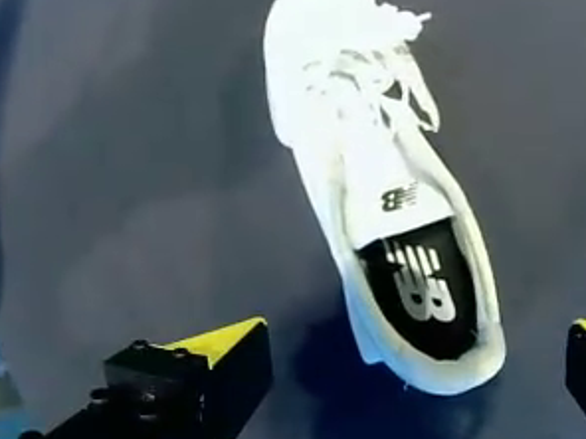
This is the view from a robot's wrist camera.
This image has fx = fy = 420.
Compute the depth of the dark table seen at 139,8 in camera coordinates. 355 mm
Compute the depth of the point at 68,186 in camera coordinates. 343 mm
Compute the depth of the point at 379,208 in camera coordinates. 194 mm
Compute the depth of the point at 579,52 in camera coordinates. 272 mm
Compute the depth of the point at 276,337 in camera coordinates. 293 mm
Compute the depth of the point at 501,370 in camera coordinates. 259 mm
